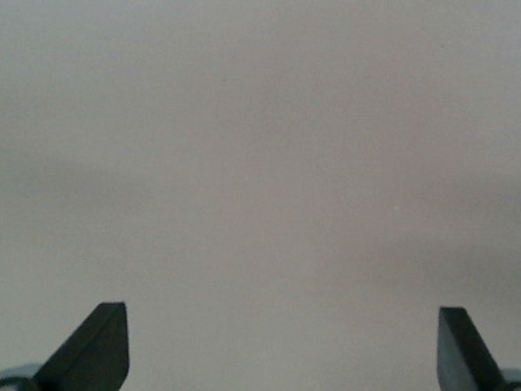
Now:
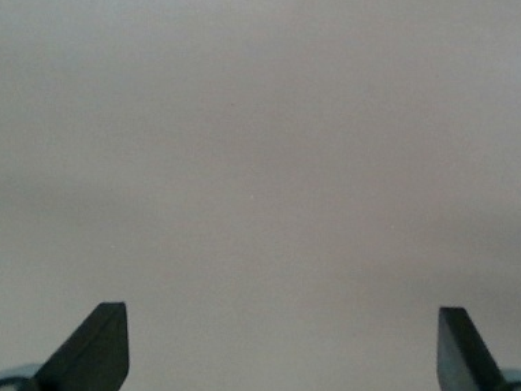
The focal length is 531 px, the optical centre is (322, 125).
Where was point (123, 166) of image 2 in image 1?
[111, 146]
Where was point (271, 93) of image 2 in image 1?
[264, 67]
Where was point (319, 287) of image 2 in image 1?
[319, 270]
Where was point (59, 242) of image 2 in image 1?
[48, 226]
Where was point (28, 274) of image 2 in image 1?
[18, 258]
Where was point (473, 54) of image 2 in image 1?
[481, 21]
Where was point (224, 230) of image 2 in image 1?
[219, 211]
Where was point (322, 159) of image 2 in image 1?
[319, 136]
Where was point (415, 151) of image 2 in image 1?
[418, 126]
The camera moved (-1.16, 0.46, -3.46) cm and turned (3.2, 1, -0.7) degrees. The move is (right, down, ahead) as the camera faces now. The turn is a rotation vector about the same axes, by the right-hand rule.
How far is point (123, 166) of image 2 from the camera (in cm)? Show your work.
Same point in image 1: (111, 146)
Lens distortion: small
Corrected for the turn = (111, 146) rotated by (-3.2, -1, 0.7) degrees = (99, 173)
Parallax in x = 99 - 123 = -24 px
Pixels from centre = 99 - 322 = -223 px
Depth = (focal length * move right - pixels from centre * move ahead) / parallax = (531 * (-1.16) - (-223) * (-3.46)) / (-24) = (-615.96 - 771.58) / (-24) = -1387.54 / (-24) = 57.8 cm
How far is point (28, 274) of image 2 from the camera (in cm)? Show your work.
Same point in image 1: (18, 258)
Lens distortion: small
Corrected for the turn = (18, 258) rotated by (-3.2, -1, 0.7) degrees = (-1, 288)
Parallax in x = -1 - 28 = -29 px
Pixels from centre = -1 - 322 = -323 px
Depth = (focal length * move right - pixels from centre * move ahead) / parallax = (531 * (-1.16) - (-323) * (-3.46)) / (-29) = (-615.96 - 1117.58) / (-29) = -1733.54 / (-29) = 59.8 cm
